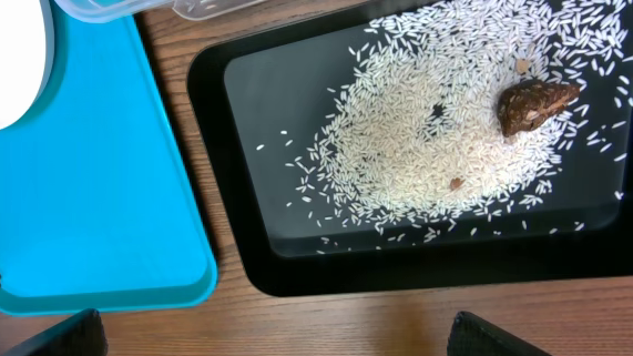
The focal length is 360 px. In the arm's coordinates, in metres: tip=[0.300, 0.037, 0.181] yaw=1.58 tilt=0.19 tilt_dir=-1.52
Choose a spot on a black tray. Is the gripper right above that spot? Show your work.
Black tray: at (528, 255)
Going straight down, the gripper lands at: (324, 139)
Error right in the image ≈ 0.149 m
Error up in the image ≈ -0.071 m
Image right, in the arm's axes = (cos(yaw), sin(yaw)) = (cos(1.58), sin(1.58)) = (-0.009, 1.000)
Image up, in the arm's axes = (-sin(yaw), cos(yaw)) = (-1.000, -0.009)
Move = error right × image right + error up × image up = 0.149 × (-0.009, 1.000) + (-0.071) × (-1.000, -0.009) = (0.070, 0.150) m
Target = tip + move = (0.300, 0.037) + (0.070, 0.150) = (0.370, 0.187) m
Distance to move = √(0.070² + 0.150²) = 0.166 m
Lined up (within 0.02 m)? 0.166 ≥ 0.02, so no
